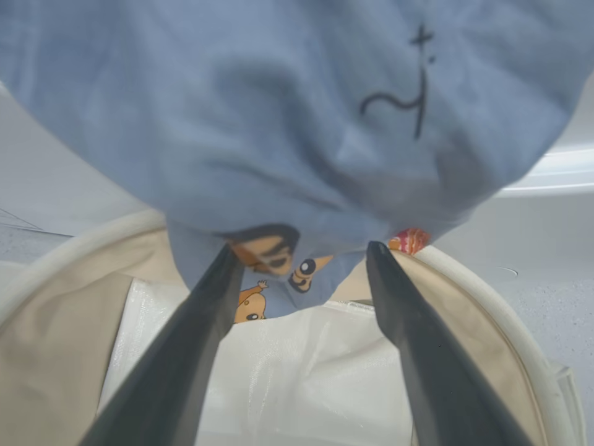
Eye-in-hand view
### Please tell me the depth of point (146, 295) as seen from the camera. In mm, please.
257

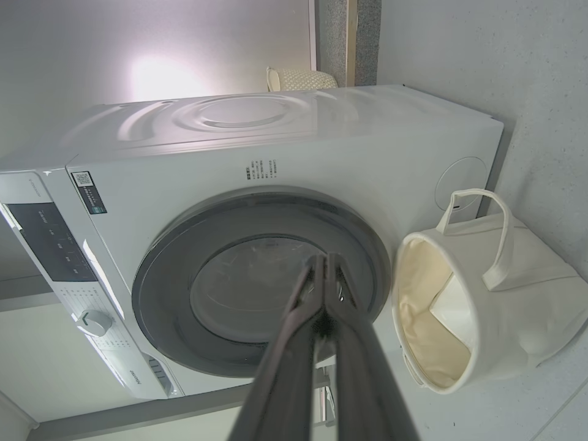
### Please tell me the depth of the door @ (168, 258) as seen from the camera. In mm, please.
501

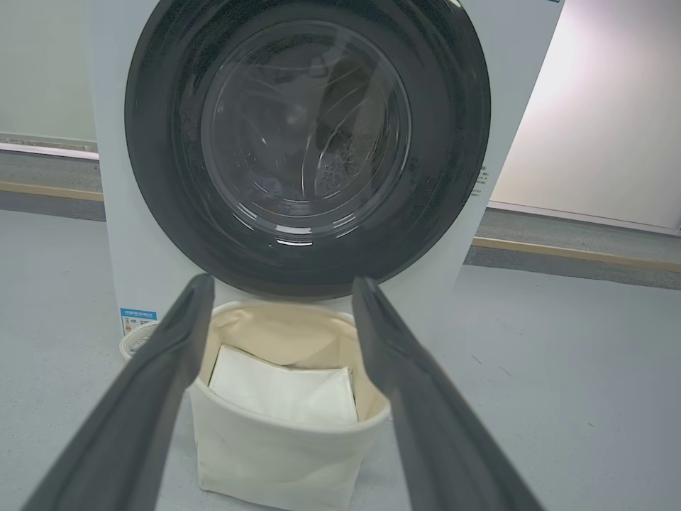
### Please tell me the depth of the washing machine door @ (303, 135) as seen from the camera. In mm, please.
512

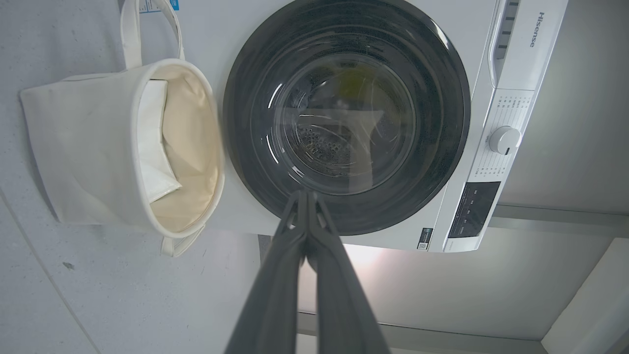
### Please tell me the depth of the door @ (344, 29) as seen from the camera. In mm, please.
424

